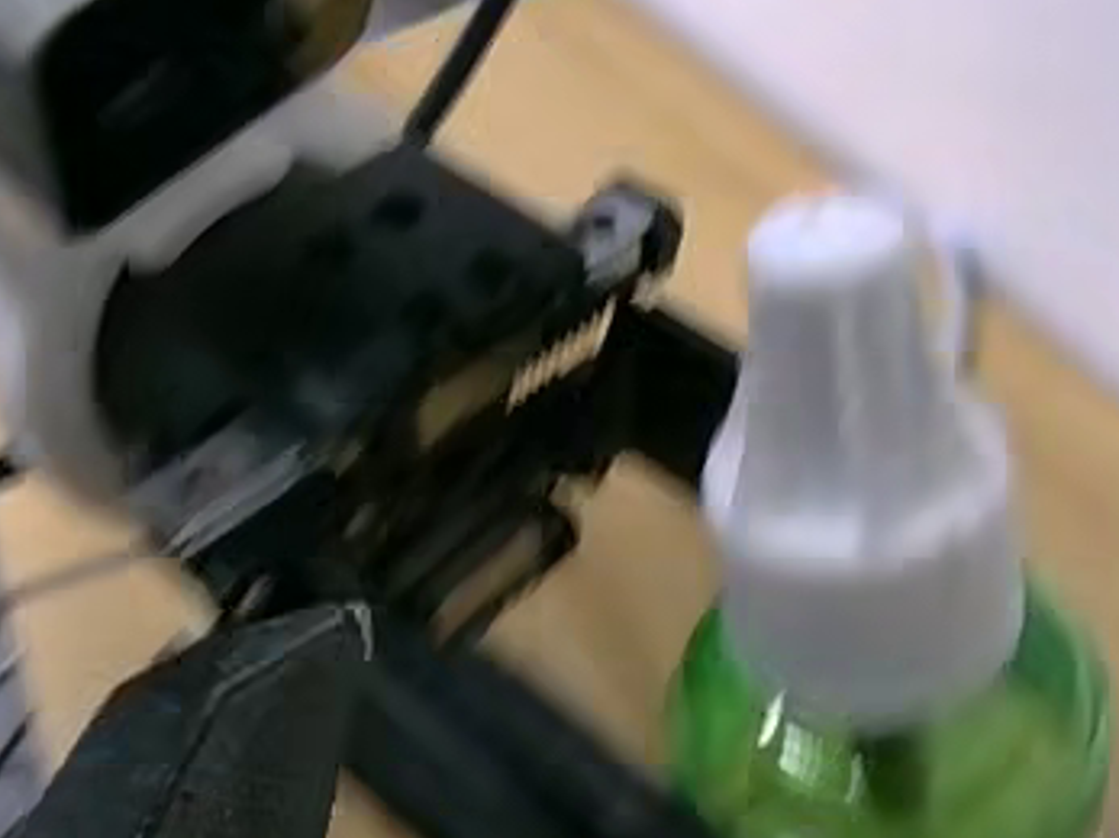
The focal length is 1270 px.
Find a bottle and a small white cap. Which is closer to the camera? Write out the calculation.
Bottle: at (914, 746), depth ≈ 11.8 cm
Small white cap: at (859, 475), depth ≈ 9.7 cm
Depths: 9.7 < 11.8
Closer to the camera: small white cap
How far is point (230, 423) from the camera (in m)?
0.14
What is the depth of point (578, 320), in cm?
15.4
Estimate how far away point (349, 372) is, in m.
0.14
